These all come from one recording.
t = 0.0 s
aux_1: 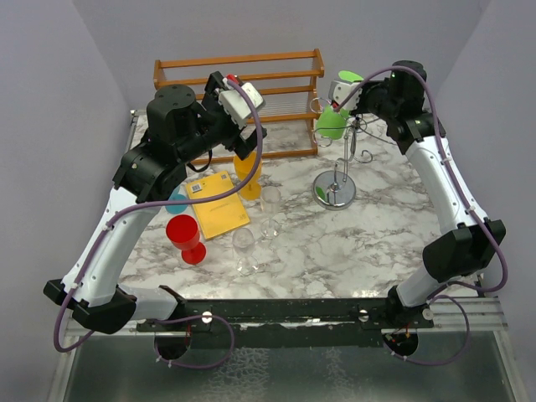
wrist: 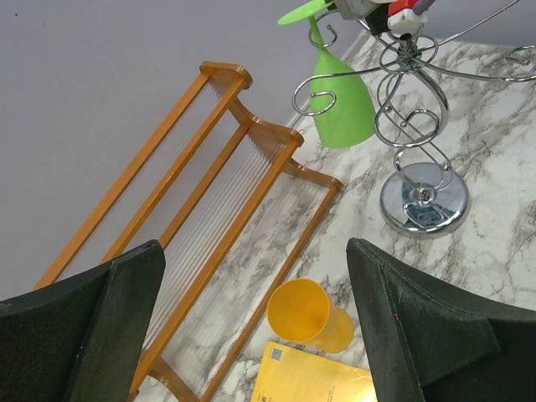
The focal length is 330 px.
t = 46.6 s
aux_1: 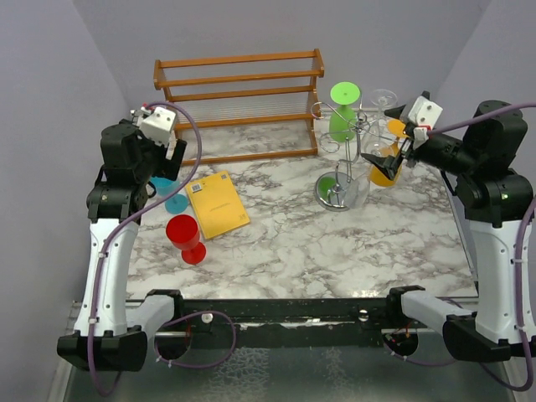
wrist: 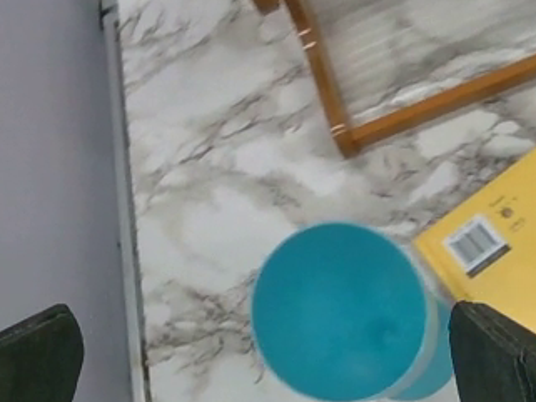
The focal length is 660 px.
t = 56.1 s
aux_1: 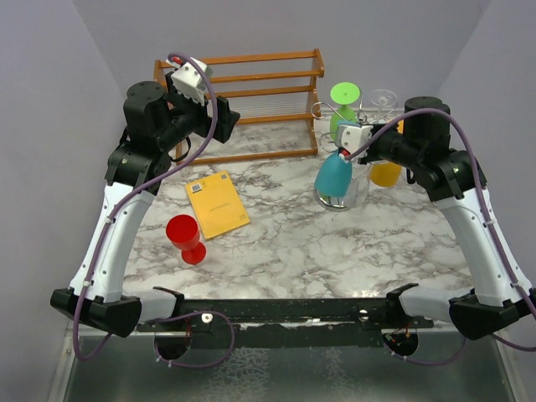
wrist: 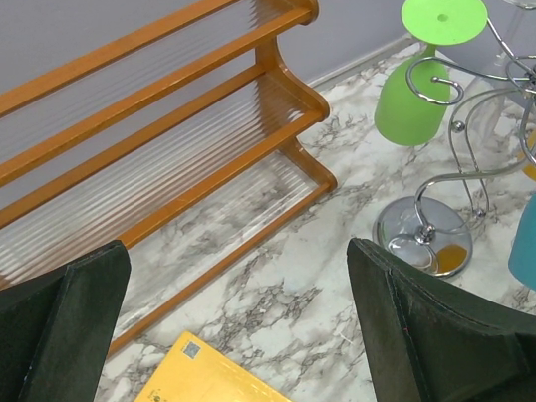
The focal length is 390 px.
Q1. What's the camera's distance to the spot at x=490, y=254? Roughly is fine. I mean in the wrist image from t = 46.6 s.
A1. Approximately 42 cm

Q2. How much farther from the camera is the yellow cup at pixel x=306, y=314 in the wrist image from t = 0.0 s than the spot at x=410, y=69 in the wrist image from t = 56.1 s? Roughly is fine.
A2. 9 cm

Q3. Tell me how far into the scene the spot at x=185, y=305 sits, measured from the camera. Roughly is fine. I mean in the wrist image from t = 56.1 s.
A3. Approximately 56 cm

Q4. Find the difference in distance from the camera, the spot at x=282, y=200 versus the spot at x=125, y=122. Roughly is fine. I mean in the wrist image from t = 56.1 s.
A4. Approximately 12 cm

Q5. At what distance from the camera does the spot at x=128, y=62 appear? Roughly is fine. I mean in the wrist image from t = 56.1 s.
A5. Approximately 45 cm

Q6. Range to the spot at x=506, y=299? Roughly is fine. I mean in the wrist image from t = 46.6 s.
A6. Approximately 41 cm

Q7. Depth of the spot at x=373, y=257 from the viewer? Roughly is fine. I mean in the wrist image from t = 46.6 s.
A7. Approximately 30 cm

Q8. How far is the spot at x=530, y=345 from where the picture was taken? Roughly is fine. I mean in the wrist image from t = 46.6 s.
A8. Approximately 11 cm

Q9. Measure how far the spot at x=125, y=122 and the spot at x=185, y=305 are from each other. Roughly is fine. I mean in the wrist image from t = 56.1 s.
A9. Approximately 27 cm

